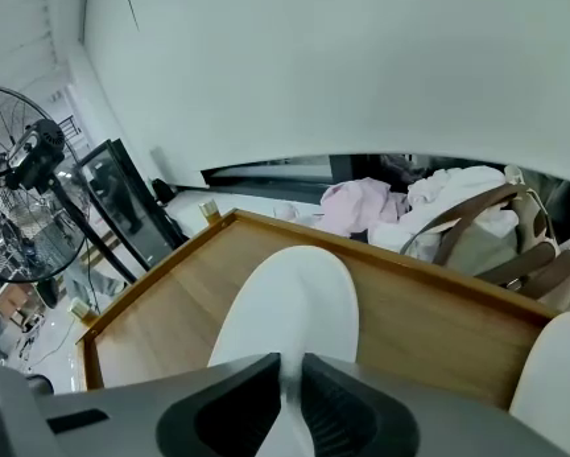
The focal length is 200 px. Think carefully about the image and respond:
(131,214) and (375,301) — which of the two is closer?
(375,301)

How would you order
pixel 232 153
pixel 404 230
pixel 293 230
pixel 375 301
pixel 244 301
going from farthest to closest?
pixel 232 153, pixel 404 230, pixel 293 230, pixel 244 301, pixel 375 301

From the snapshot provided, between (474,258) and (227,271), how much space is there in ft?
1.302

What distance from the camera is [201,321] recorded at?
6.58 inches

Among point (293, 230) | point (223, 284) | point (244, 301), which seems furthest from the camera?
point (293, 230)

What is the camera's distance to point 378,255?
0.160 metres

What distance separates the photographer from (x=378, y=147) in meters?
0.482

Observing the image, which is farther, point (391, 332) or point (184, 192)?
point (184, 192)

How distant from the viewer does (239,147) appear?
779mm

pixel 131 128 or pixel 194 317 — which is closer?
pixel 194 317

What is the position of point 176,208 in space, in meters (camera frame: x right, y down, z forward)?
(-0.861, -0.181, 1.496)

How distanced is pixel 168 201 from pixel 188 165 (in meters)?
0.697

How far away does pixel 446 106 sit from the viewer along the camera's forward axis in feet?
1.067

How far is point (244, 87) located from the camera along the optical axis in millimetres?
589

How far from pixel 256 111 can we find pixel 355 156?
0.349m

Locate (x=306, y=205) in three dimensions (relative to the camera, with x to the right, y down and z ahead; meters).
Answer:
(0.091, -0.099, 0.842)

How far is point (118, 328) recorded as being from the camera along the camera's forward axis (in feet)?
0.582

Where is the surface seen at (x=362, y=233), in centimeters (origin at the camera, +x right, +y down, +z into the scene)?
(21.0, 0.9, 52.2)

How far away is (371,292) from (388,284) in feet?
0.054

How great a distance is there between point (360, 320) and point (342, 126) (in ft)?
1.686

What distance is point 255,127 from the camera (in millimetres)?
669

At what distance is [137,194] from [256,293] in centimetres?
157.5

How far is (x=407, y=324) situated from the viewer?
116 mm
